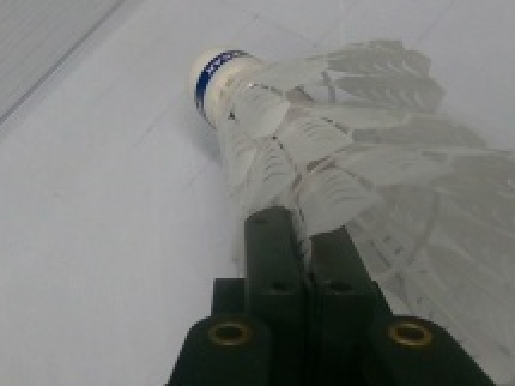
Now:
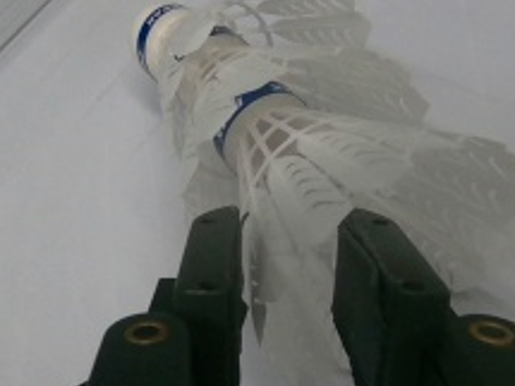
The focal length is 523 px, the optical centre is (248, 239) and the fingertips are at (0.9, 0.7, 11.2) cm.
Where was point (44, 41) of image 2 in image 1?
[93, 65]
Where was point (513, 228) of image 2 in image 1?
out of view
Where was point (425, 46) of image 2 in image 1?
[486, 99]
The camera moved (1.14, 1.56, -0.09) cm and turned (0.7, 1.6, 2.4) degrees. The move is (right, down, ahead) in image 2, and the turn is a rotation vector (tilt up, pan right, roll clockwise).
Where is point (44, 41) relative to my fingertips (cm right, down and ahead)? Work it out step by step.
Match in image 1: (93, 65)
Lens distortion: small
Without the rotation = (93, 65) rotated by (-0.7, -1.6, -2.4) degrees = (71, 78)
Disparity in y = 78 - 41 = 37 px
Pixels from centre = 78 - 239 = -161 px
Depth = (focal length * move down - pixels from centre * move ahead) / disparity = (523 * 1.56 - (-161) * (-0.09)) / 37 = (815.88 - 14.49) / 37 = 801.39 / 37 = 21.7 cm
Right of the camera = (x - centre x) * depth / focal length = (44 - 248) * 21.7 / 523 = -8.5 cm
Down from the camera = (y - centre y) * depth / focal length = (41 - 239) * 21.7 / 523 = -8.2 cm
Offset = (right, down, depth) - fingertips = (-8.5, -8.2, 21.7) - (0.9, 0.7, 11.2) = (-9.4, -8.9, 10.5) cm
Between the fingers? no
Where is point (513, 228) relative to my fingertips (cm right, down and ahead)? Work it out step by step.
Match in image 1: out of view, so can't triangulate
Depth ~ 12.5 cm
Right of the camera = (x - centre x) * depth / focal length = (513 - 248) * 12.5 / 523 = 6.3 cm
Down from the camera = (y - centre y) * depth / focal length = (228 - 239) * 12.5 / 523 = -0.3 cm
Offset = (right, down, depth) - fingertips = (6.3, -0.3, 12.5) - (0.9, 0.7, 11.2) = (5.4, -1.0, 1.3) cm
Between the fingers? no
